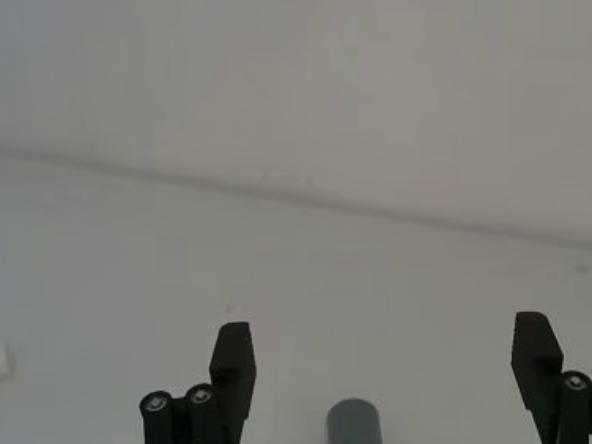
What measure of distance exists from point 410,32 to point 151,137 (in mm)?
266

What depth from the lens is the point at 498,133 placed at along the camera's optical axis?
0.473m

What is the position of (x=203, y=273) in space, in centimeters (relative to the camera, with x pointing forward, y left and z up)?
(46.5, 6.7, -3.7)

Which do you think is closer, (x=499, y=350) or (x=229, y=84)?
(x=499, y=350)

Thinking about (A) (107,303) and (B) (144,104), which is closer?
(A) (107,303)

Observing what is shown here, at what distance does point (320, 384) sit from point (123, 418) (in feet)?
0.380

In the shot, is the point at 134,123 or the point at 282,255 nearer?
the point at 282,255

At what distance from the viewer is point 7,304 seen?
45.0 cm

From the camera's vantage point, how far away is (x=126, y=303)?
17.49 inches

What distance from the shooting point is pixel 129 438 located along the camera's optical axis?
1.179 feet

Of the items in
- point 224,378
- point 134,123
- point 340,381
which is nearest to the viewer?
point 224,378

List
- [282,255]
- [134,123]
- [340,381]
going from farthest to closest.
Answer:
[134,123]
[282,255]
[340,381]

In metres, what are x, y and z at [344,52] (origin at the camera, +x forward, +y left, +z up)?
(0.477, -0.038, 0.131)

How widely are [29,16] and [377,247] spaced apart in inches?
14.26

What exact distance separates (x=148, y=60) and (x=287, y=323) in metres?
0.269

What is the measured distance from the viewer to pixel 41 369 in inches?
15.89

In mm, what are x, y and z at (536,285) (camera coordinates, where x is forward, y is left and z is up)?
(438, -175, -47)

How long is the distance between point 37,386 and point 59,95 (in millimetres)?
304

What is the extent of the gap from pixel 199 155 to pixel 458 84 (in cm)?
24.8

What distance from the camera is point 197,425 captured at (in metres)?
0.142

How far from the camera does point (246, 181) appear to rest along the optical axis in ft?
1.906

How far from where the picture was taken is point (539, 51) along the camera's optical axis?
1.401ft

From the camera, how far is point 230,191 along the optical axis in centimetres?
55.0
